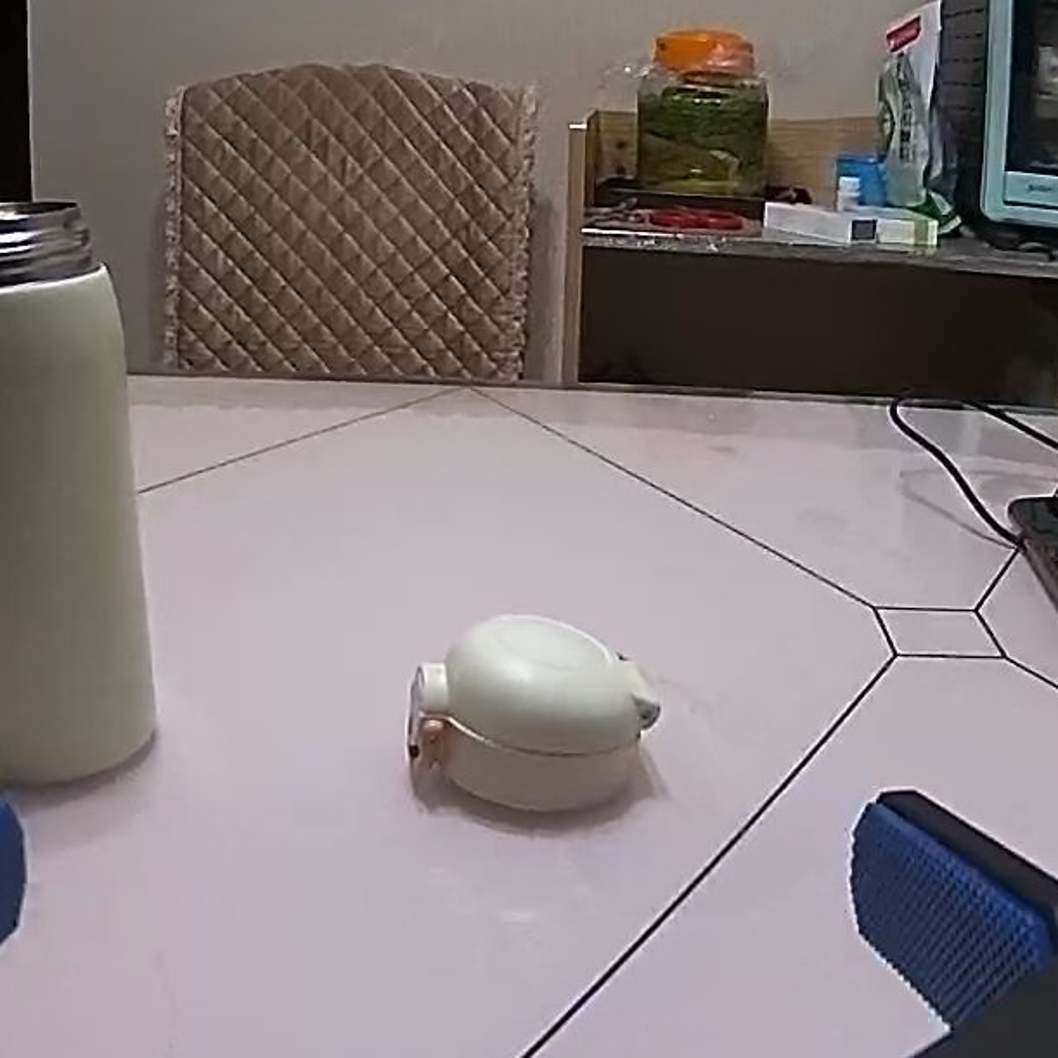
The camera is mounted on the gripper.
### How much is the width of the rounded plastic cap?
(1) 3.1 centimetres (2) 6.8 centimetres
2

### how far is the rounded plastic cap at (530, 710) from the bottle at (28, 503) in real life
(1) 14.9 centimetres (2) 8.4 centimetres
1

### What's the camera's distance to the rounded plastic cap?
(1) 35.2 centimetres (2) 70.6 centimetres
1

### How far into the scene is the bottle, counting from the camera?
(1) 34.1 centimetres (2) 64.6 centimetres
1

